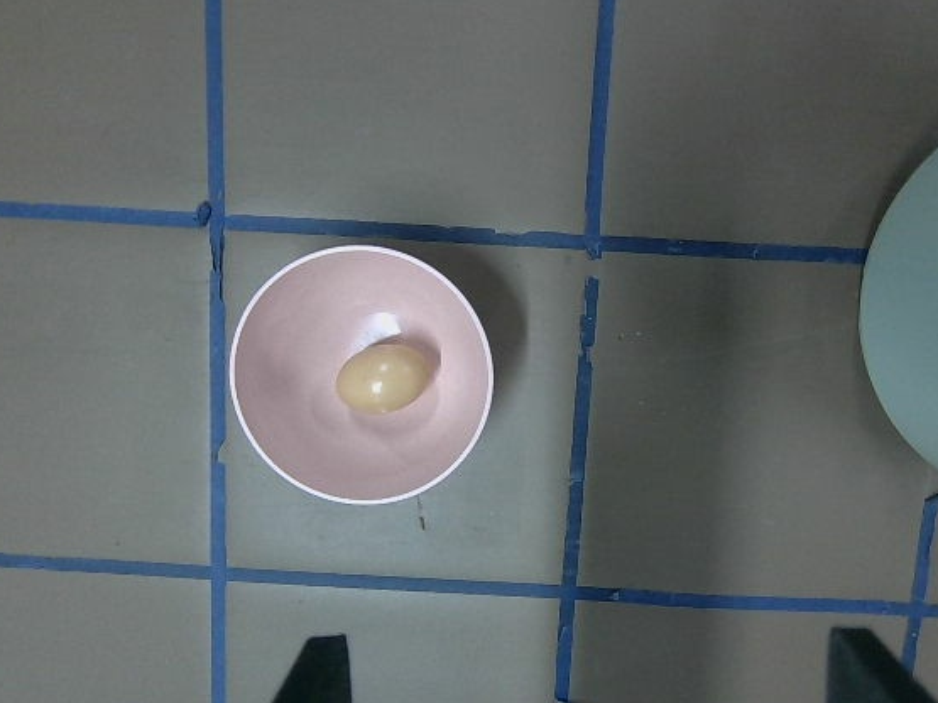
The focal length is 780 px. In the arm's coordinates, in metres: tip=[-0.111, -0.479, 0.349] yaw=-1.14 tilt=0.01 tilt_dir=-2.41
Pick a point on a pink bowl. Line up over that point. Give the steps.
Pink bowl: pixel (338, 301)
Spot straight below the gripper: (543, 395)
Gap right in the picture: about -0.125 m
Gap up in the picture: about 0.064 m
Picture right, in the arm's axes = (cos(yaw), sin(yaw)) = (cos(-1.14), sin(-1.14)) = (0.418, -0.909)
Picture up, in the arm's axes = (-sin(yaw), cos(yaw)) = (0.909, 0.418)
Move = gap right * picture right + gap up * picture up = -0.125 * (0.418, -0.909) + 0.064 * (0.909, 0.418) = (0.006, 0.140) m
Target = tip + move = (-0.111, -0.479) + (0.006, 0.140) = (-0.105, -0.339) m
Length of the move = sqrt(0.006^2 + 0.140^2) = 0.140 m
Lined up before the move (within 0.02 m)? 0.140 >= 0.02, so no
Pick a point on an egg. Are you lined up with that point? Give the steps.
Egg: pixel (384, 377)
Spot straight below the gripper: (543, 395)
Gap right in the picture: about -0.095 m
Gap up in the picture: about 0.019 m
Picture right, in the arm's axes = (cos(yaw), sin(yaw)) = (cos(-1.14), sin(-1.14)) = (0.418, -0.909)
Picture up, in the arm's axes = (-sin(yaw), cos(yaw)) = (0.909, 0.418)
Move = gap right * picture right + gap up * picture up = -0.095 * (0.418, -0.909) + 0.019 * (0.909, 0.418) = (-0.022, 0.094) m
Target = tip + move = (-0.111, -0.479) + (-0.022, 0.094) = (-0.133, -0.385) m
Length of the move = sqrt((-0.022)^2 + 0.094^2) = 0.097 m
Lined up (within 0.02 m)? 0.097 >= 0.02, so no
